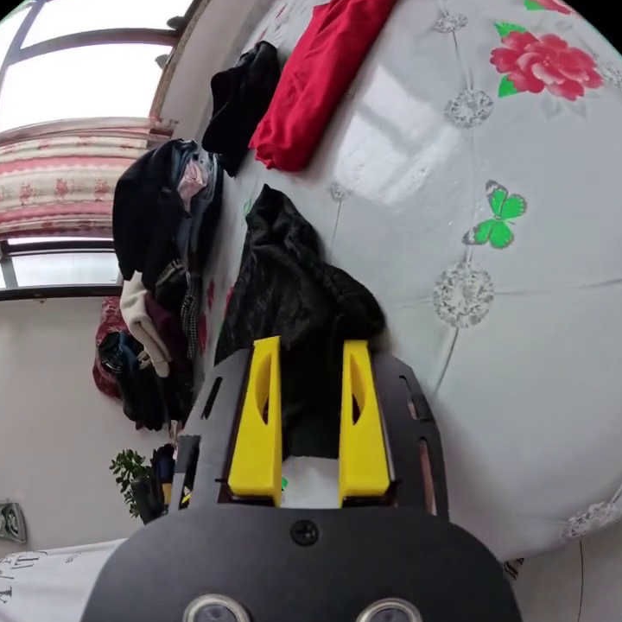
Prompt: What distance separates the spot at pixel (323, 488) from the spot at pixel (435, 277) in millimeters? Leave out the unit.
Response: 189

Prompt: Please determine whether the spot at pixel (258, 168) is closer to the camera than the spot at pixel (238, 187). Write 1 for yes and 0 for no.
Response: 1

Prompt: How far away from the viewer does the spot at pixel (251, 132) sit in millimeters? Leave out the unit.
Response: 405

